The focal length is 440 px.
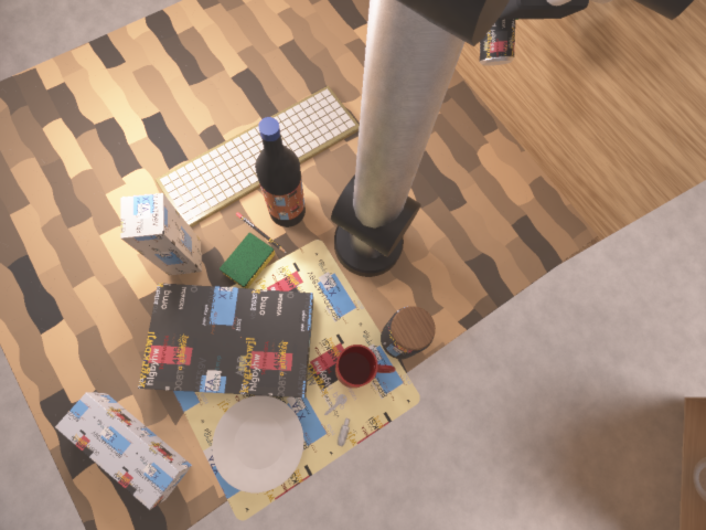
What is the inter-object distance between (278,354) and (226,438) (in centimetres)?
17.4

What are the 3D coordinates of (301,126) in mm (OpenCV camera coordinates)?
(-112, -303, 969)

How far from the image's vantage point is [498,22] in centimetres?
67.0

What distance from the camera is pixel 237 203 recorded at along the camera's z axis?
92.7 centimetres

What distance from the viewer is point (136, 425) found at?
0.763 meters

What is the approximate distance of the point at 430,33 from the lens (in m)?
0.318

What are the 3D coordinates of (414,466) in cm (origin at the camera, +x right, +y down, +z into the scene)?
(19.8, 65.0, 142.9)

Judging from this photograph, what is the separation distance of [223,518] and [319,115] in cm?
121.4

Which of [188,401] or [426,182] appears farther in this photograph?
[426,182]

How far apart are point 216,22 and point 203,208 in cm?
48.9

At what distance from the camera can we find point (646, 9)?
0.627 meters

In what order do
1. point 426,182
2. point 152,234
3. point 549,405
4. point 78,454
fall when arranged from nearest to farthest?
1. point 152,234
2. point 78,454
3. point 426,182
4. point 549,405

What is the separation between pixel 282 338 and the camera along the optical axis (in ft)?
2.616

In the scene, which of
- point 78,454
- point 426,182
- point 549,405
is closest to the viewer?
point 78,454

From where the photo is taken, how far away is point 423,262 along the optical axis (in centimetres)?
91.1

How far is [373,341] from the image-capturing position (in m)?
0.859

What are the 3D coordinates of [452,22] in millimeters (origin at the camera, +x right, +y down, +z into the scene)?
(62, -151, 277)

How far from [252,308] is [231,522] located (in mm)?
915

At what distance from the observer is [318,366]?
33.08 inches

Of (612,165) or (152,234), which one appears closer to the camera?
(152,234)

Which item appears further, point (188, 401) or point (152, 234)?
point (188, 401)

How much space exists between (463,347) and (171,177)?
3.598 feet

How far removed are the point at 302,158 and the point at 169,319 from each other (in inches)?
16.70
